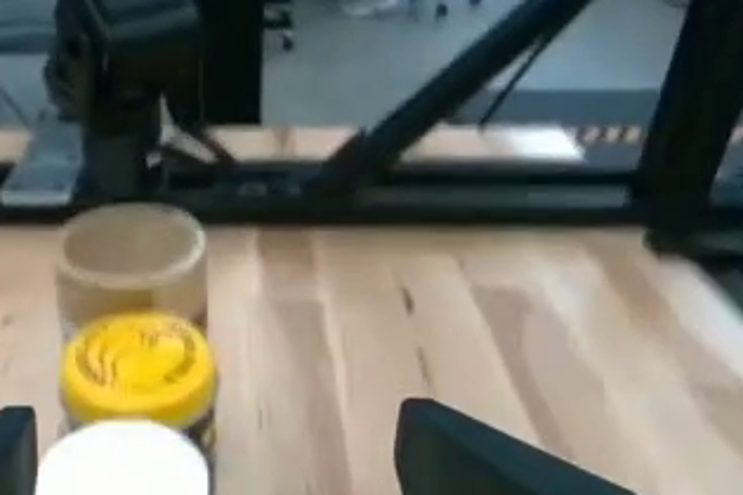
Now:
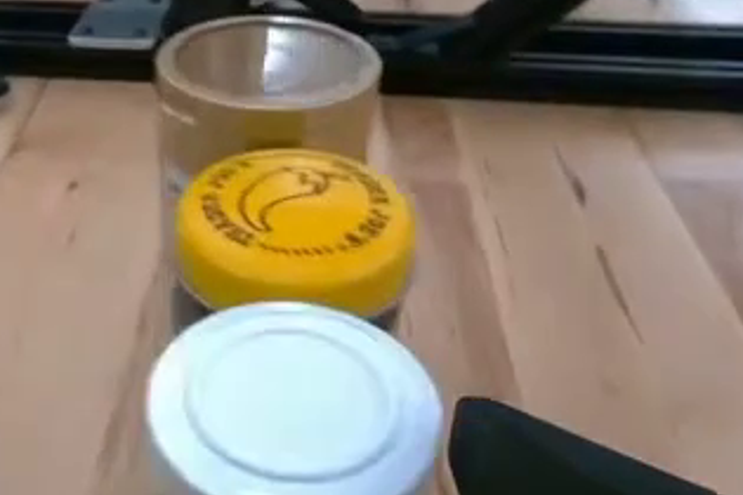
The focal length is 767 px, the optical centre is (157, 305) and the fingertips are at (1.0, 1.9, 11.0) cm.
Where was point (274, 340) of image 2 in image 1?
[112, 445]
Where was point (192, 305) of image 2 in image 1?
[72, 423]
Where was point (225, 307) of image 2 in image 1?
[86, 426]
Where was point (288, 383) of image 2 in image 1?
[121, 472]
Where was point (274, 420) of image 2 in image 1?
out of view
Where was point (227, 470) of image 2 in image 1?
out of view
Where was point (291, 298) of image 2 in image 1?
[129, 418]
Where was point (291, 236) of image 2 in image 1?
[130, 378]
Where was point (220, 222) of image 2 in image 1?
[87, 370]
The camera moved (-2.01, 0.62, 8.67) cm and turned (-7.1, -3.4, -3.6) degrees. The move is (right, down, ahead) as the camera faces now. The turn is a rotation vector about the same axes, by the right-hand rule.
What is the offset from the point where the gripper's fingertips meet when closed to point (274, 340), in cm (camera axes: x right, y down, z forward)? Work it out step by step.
Match in image 1: (112, 445)
Lens distortion: small
Without the rotation = (112, 445) rotated by (7.1, 3.4, 3.6) degrees = (152, 347)
Parallax in x = 152 - 274 = -122 px
Pixels from centre = 152 - 157 = -5 px
Depth = (focal length · move right - pixels from centre · move ahead) / parallax = (767 · (-2.01) - (-5) · 8.67) / (-122) = (-1541.67 - (-43.35)) / (-122) = -1498.32 / (-122) = 12.3 cm
Right of the camera = (x - centre x) · depth / focal length = (274 - 157) · 12.3 / 767 = 1.9 cm
Down from the camera = (y - centre y) · depth / focal length = (340 - 305) · 12.3 / 767 = 0.6 cm
From the fingertips = (right, down, depth) - fingertips = (1.9, 0.6, 12.3) - (1.0, 1.9, 11.0) = (0.9, -1.3, 1.3) cm
Would closing now pinch that exact spot? no
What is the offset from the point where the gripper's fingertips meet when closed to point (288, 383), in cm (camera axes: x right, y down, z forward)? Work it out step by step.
Match in image 1: (121, 472)
Lens distortion: small
Without the rotation = (121, 472) rotated by (7.1, 3.4, 3.6) degrees = (160, 373)
Parallax in x = 160 - 288 = -128 px
Pixels from centre = 160 - 157 = 3 px
Depth = (focal length · move right - pixels from centre · move ahead) / parallax = (767 · (-2.01) - 3 · 8.67) / (-128) = (-1541.67 - 26.01) / (-128) = -1567.68 / (-128) = 12.2 cm
Right of the camera = (x - centre x) · depth / focal length = (288 - 157) · 12.2 / 767 = 2.1 cm
Down from the camera = (y - centre y) · depth / focal length = (383 - 305) · 12.2 / 767 = 1.2 cm
From the fingertips = (right, down, depth) - fingertips = (2.1, 1.2, 12.2) - (1.0, 1.9, 11.0) = (1.1, -0.7, 1.2) cm
Would closing now pinch that exact spot? maybe
